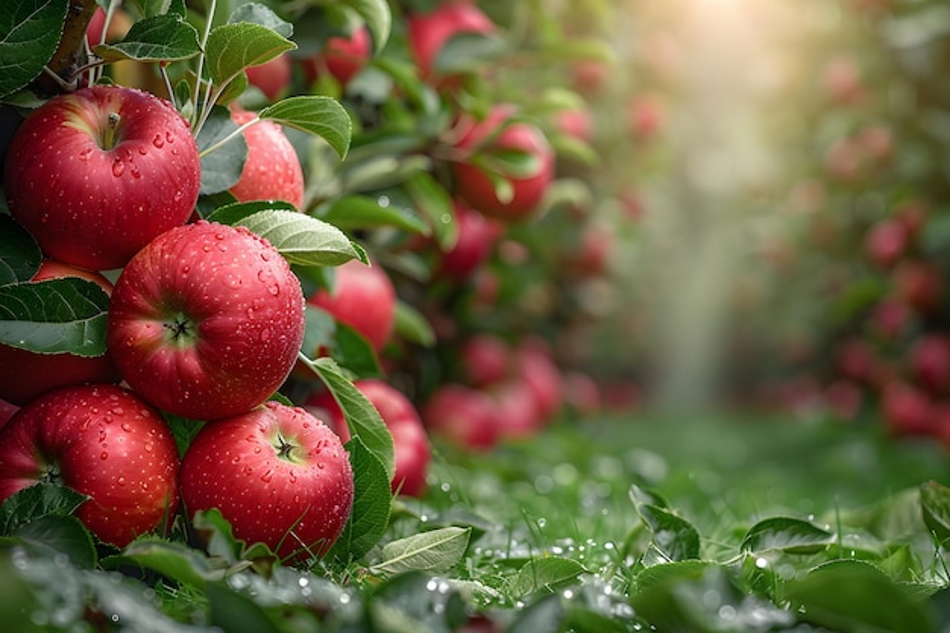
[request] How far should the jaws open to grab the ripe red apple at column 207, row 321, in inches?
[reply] 3.1 inches
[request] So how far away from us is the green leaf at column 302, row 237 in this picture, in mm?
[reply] 696 millimetres
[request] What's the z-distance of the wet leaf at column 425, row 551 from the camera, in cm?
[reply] 70.9 centimetres
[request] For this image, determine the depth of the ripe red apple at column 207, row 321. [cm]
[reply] 65.5 centimetres
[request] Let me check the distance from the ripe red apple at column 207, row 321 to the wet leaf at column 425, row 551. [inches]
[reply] 5.5 inches
